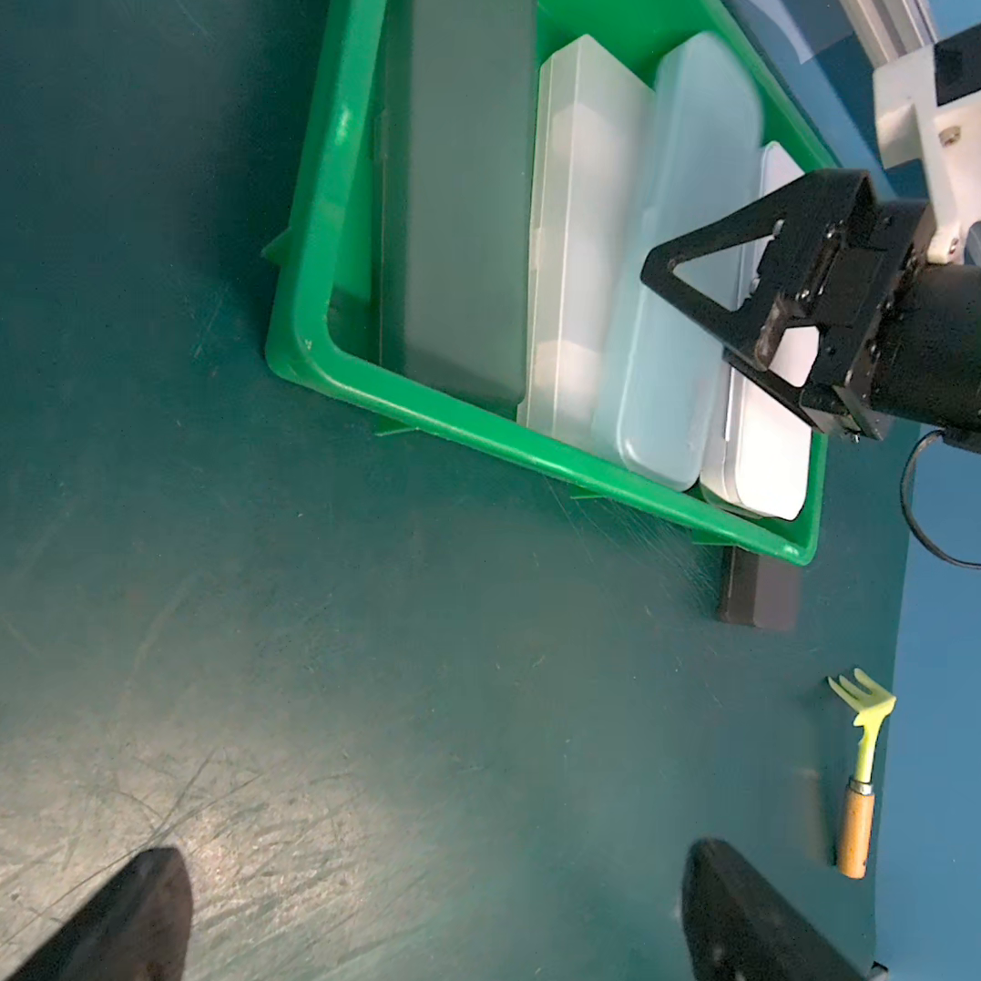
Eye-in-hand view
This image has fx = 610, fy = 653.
Which vertical image direction gets the gripper out of the way of the dark case at pixel (457,149)?
down
Answer right or left: where is the frosted white case at pixel (588,227) relative to the storage box at pixel (327,199) in the photo?
right
quick depth q: does the storage box at pixel (327,199) need to go farther from the cam or closer to the cam to get to the frosted white case at pixel (588,227)?
farther
Would 40 cm of travel straight ahead put the fingertips further forward than the dark case at pixel (457,149)?
yes
